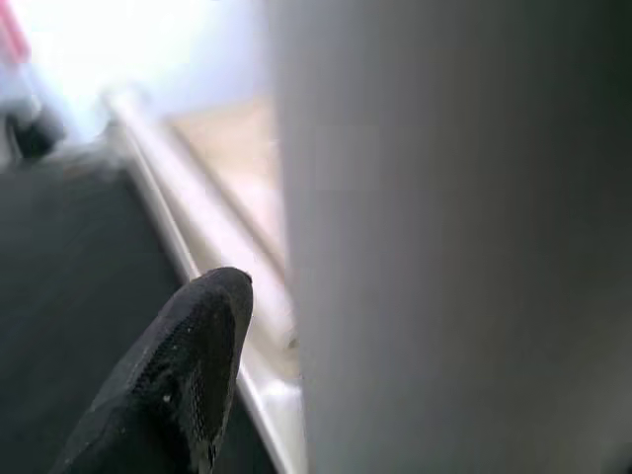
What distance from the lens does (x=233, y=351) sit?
81 millimetres

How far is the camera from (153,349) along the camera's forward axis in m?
0.069

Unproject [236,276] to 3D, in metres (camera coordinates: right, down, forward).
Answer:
(-0.020, 0.010, 0.098)

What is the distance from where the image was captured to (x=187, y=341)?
68mm

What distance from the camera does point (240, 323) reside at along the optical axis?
0.089 metres

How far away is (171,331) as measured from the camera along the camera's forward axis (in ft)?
0.234

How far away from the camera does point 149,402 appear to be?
61mm

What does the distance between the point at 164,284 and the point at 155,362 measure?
0.223 meters

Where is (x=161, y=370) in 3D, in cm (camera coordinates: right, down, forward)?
(-2.5, 2.2, 6.4)

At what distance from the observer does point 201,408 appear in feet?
0.218

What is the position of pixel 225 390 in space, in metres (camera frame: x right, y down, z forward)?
(-0.017, 0.028, 0.072)

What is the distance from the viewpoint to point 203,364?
0.223 ft

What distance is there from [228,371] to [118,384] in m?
0.019

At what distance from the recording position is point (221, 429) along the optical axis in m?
0.072
